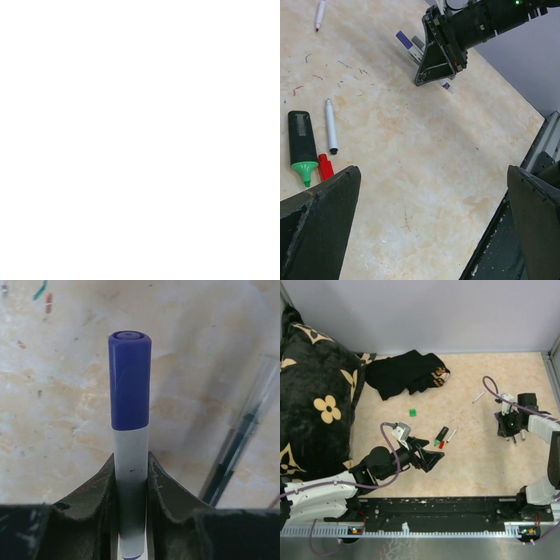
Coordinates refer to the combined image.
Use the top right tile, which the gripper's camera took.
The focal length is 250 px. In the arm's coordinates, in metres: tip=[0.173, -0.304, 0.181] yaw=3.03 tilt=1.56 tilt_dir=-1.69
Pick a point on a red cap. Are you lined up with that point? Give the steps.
Red cap: at (325, 167)
Spot straight below the gripper: (360, 248)
Error right in the picture ~ -0.058 m
Error up in the picture ~ 0.076 m
Picture right, in the arm's axes = (cos(yaw), sin(yaw)) = (cos(3.03), sin(3.03)) = (-0.994, 0.111)
Picture up, in the arm's axes = (-sin(yaw), cos(yaw)) = (-0.111, -0.994)
Move = error right * picture right + error up * picture up = -0.058 * (-0.994, 0.111) + 0.076 * (-0.111, -0.994) = (0.049, -0.082) m
Goal = tip + move = (0.173, -0.304) + (0.049, -0.082) = (0.222, -0.386) m
Length of the move = sqrt(0.049**2 + (-0.082)**2) = 0.096 m
Lined up (within 0.02 m)? 0.096 >= 0.02, so no
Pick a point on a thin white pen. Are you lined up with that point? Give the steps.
Thin white pen: at (330, 123)
Spot straight below the gripper: (360, 248)
Error right in the picture ~ -0.067 m
Error up in the picture ~ 0.140 m
Picture right, in the arm's axes = (cos(yaw), sin(yaw)) = (cos(3.03), sin(3.03)) = (-0.994, 0.111)
Picture up, in the arm's axes = (-sin(yaw), cos(yaw)) = (-0.111, -0.994)
Move = error right * picture right + error up * picture up = -0.067 * (-0.994, 0.111) + 0.140 * (-0.111, -0.994) = (0.051, -0.147) m
Goal = tip + move = (0.173, -0.304) + (0.051, -0.147) = (0.224, -0.451) m
Length of the move = sqrt(0.051**2 + (-0.147)**2) = 0.156 m
Lined up (within 0.02 m)? 0.156 >= 0.02, so no
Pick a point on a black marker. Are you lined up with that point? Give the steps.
Black marker: at (301, 142)
Spot straight below the gripper: (360, 248)
Error right in the picture ~ -0.089 m
Error up in the picture ~ 0.097 m
Picture right, in the arm's axes = (cos(yaw), sin(yaw)) = (cos(3.03), sin(3.03)) = (-0.994, 0.111)
Picture up, in the arm's axes = (-sin(yaw), cos(yaw)) = (-0.111, -0.994)
Move = error right * picture right + error up * picture up = -0.089 * (-0.994, 0.111) + 0.097 * (-0.111, -0.994) = (0.078, -0.106) m
Goal = tip + move = (0.173, -0.304) + (0.078, -0.106) = (0.251, -0.410) m
Length of the move = sqrt(0.078**2 + (-0.106)**2) = 0.132 m
Lined up (within 0.02 m)? 0.132 >= 0.02, so no
